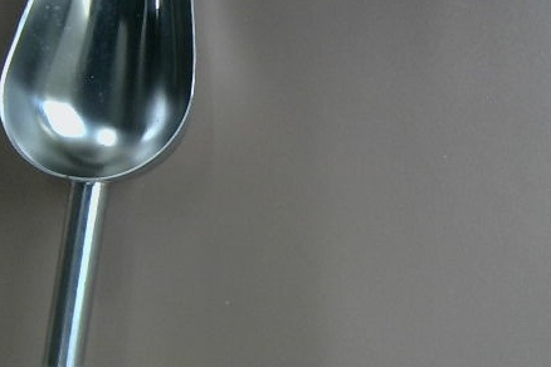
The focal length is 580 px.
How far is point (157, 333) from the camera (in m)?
0.333
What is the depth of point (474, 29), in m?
0.315
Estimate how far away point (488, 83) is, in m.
0.317
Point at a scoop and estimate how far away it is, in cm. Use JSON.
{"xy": [97, 77], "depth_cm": 31.9}
